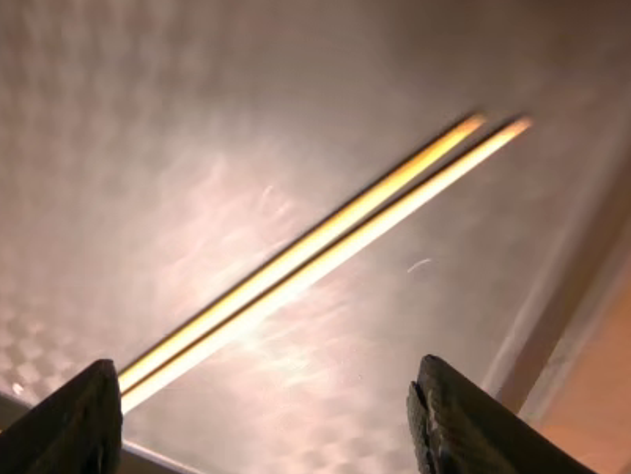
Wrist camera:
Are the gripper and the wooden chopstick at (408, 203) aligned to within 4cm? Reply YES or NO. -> NO.
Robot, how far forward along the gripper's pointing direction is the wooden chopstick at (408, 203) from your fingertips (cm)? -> 10.8cm.
